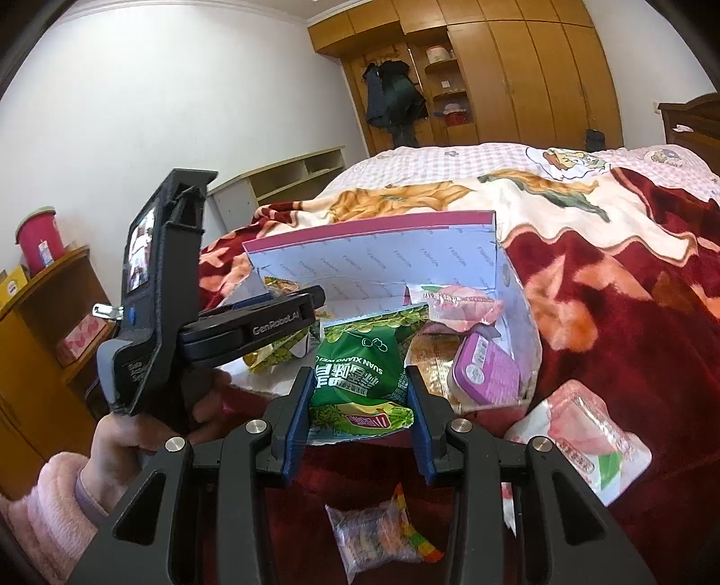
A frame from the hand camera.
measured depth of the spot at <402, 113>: 2.596 meters.
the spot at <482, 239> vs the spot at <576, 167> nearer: The spot at <482, 239>.
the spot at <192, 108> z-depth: 1.200 meters.
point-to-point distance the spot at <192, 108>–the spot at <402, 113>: 2.274 meters.
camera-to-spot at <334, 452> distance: 0.162 meters.
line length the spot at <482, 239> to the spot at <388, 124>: 3.299 meters.
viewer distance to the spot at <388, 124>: 2.790 meters.
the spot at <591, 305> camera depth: 0.164 meters.
